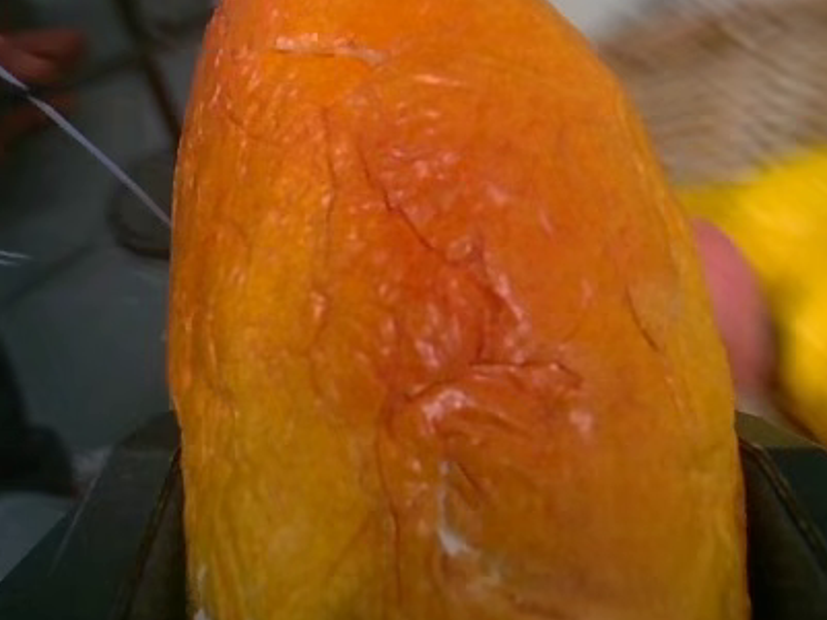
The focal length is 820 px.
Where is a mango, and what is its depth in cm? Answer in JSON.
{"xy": [452, 410], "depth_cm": 5.7}
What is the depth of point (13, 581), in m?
0.063
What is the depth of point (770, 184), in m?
0.253
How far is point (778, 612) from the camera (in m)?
0.066
